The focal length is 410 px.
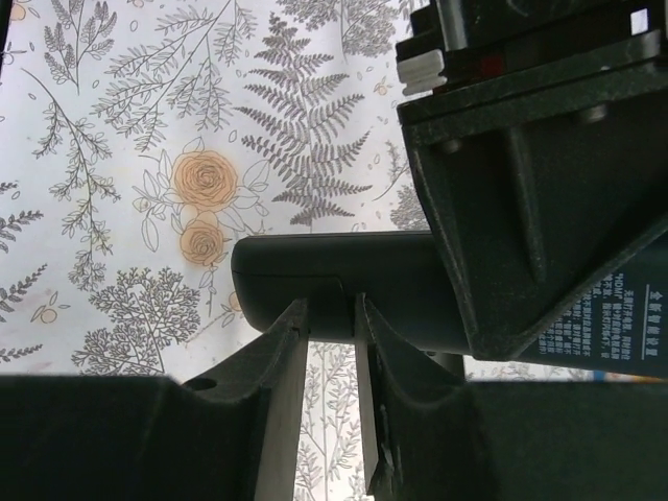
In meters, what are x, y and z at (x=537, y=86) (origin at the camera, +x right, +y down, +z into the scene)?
(0.040, -0.033, 0.080)

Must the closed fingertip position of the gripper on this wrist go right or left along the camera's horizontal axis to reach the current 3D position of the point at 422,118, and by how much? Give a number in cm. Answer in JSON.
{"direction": "right", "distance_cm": 2.1}

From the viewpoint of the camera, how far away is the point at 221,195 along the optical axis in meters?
0.26

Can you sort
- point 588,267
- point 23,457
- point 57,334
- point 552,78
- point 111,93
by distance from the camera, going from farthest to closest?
1. point 111,93
2. point 57,334
3. point 588,267
4. point 552,78
5. point 23,457

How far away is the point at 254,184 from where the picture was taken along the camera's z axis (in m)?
0.27

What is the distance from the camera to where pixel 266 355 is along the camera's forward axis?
91 mm

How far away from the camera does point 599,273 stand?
101mm

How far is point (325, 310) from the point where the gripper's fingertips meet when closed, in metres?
0.004

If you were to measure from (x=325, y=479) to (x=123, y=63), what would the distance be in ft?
0.96

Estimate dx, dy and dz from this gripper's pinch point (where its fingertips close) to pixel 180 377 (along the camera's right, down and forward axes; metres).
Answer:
(-0.089, 0.053, 0.091)

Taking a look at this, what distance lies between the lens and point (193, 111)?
26.3 cm

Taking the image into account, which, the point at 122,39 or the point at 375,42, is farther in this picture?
the point at 375,42

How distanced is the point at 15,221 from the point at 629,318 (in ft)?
0.91

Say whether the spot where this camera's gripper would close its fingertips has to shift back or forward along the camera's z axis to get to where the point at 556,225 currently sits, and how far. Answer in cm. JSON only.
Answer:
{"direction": "back", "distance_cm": 4.7}

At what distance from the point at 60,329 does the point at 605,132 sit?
0.835 feet

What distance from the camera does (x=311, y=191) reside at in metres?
0.29

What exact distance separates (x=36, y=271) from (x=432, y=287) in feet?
0.69

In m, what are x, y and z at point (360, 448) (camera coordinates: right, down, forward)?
(0.018, 0.132, 0.278)

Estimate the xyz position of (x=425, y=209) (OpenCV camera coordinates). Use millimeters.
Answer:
(24, -12, 106)

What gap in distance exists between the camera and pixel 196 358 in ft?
0.80

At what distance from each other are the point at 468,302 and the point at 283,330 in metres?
0.06

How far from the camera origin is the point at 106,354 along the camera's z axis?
227mm

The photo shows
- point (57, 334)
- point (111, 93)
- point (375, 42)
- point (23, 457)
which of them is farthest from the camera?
point (375, 42)

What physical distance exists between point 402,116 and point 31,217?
22.1 centimetres

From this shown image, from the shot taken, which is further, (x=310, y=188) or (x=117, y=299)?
(x=310, y=188)

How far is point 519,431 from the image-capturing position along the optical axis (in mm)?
32
